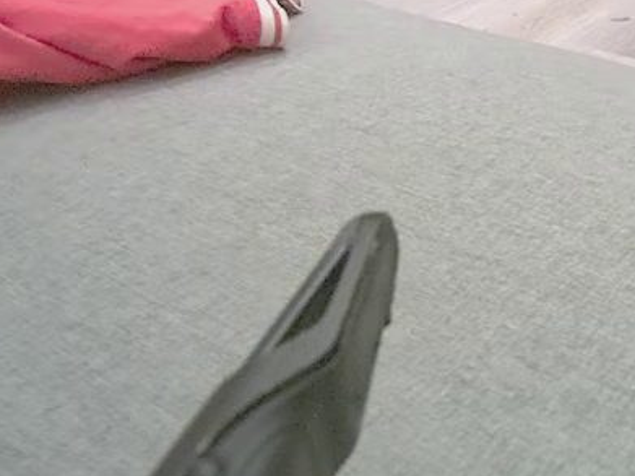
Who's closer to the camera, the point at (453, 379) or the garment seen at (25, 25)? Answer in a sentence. Of the point at (453, 379) and the garment seen at (25, 25), the lower depth value goes to the point at (453, 379).
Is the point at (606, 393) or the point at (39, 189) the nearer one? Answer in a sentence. The point at (606, 393) and the point at (39, 189) differ in depth, and the closer of them is the point at (606, 393).
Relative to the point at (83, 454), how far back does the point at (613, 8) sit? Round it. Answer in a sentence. With the point at (83, 454) set to zero depth, the point at (613, 8) sits at 118 centimeters.
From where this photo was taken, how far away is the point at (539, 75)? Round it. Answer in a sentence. The estimated depth of the point at (539, 75) from the camera is 39 centimeters.
